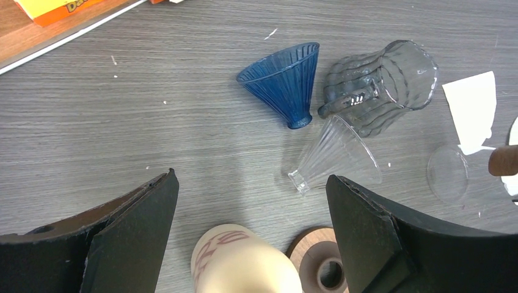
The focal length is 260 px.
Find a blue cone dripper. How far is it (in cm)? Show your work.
Position in the image: (277, 79)
Endpoints: (236, 78), (312, 86)
Size in pixels = √((312 - 236)² + (86 - 78)²) = 76 px
Real size ≈ 8.3 cm
Distance from the camera = focal length · real size / size in pixels = 260 · 8.3 / 76 = 28.4 cm
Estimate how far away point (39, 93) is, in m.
0.256
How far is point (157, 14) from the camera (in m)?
0.298
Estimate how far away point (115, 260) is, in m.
0.082
